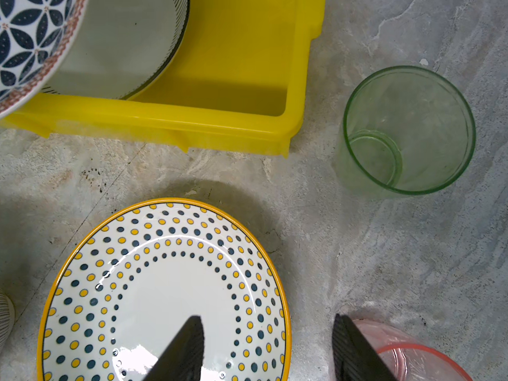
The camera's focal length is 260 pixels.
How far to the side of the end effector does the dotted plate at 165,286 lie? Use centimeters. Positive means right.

-9.0

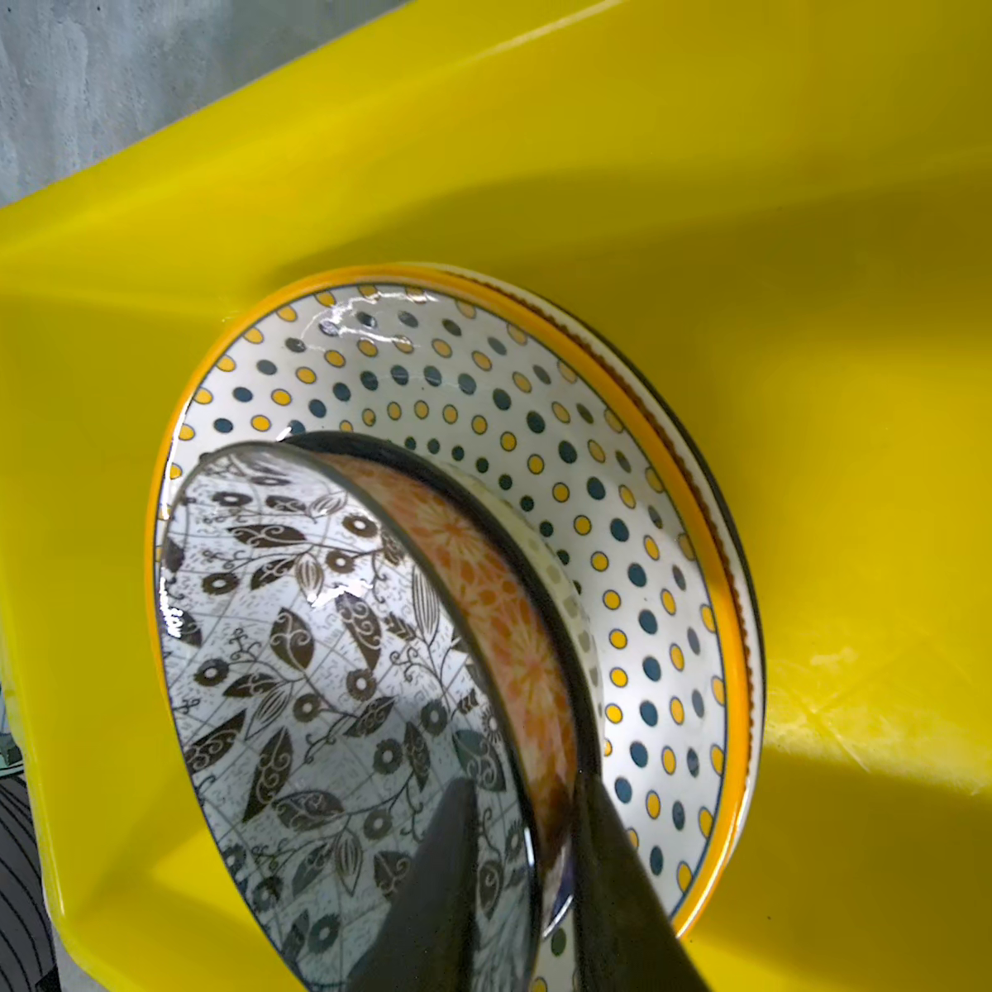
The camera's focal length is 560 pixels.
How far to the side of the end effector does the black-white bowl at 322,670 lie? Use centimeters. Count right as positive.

-5.2

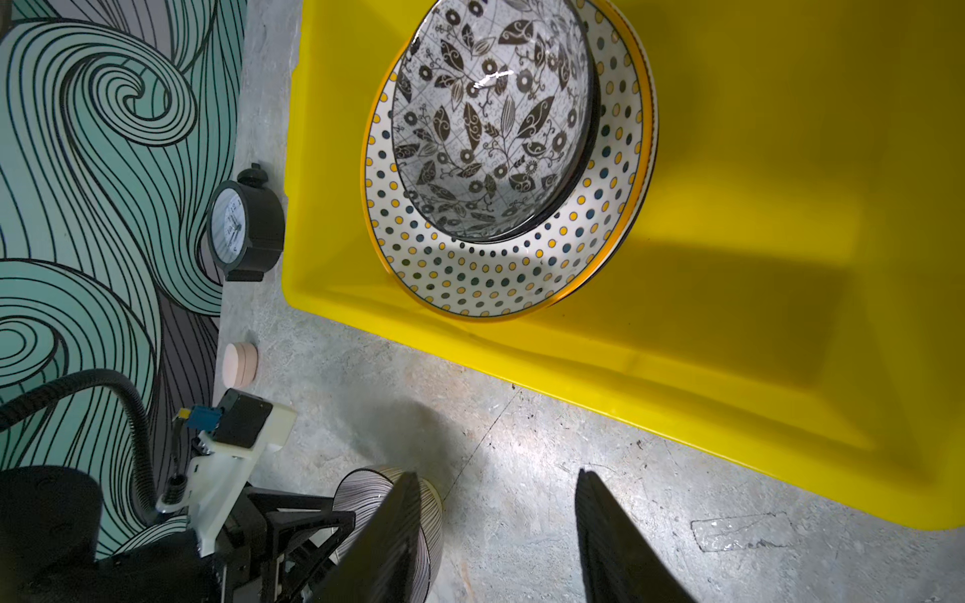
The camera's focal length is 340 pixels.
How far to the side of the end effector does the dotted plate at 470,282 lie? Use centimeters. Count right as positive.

-1.5

